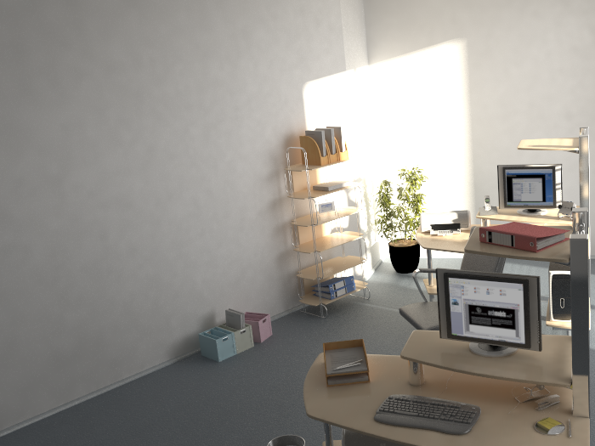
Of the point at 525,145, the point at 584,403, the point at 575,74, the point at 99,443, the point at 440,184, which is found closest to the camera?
the point at 584,403

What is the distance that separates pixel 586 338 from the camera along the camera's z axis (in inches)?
127

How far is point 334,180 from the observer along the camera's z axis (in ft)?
23.3

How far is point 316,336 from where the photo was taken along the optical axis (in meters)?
6.46

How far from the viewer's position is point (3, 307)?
17.4 ft

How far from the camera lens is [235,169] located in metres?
6.50

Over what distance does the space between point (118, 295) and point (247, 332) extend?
1.13 metres

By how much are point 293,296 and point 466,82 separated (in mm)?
2822

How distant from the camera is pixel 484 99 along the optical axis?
7652 millimetres

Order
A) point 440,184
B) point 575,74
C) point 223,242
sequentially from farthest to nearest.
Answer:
1. point 440,184
2. point 575,74
3. point 223,242

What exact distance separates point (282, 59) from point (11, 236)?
9.18 feet

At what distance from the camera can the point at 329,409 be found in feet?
12.0

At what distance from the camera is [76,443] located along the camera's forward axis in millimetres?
5144

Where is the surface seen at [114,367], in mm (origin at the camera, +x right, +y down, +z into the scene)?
(-1420, 1123, 5929)

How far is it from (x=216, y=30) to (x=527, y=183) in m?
2.85

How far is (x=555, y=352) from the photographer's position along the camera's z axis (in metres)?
3.63

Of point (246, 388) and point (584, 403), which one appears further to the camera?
point (246, 388)

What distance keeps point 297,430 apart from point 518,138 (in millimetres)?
4147

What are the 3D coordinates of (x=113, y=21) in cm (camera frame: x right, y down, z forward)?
(-135, -148, 561)

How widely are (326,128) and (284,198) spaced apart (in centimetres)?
74

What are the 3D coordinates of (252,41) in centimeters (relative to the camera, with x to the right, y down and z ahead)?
(-39, -156, 648)

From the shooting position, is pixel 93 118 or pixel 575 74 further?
pixel 575 74

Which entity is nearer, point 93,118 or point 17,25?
point 17,25
